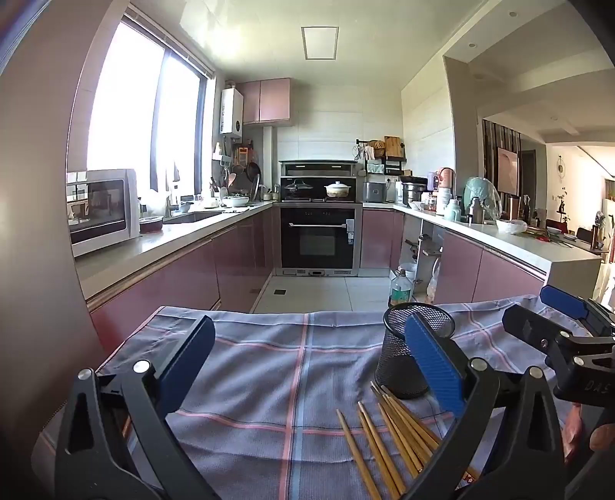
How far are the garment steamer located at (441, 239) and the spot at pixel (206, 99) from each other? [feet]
I can't answer that: there isn't a garment steamer in the photo.

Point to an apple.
No apple in view, so I can't say.

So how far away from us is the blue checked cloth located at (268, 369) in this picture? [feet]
That's 1.0 feet.

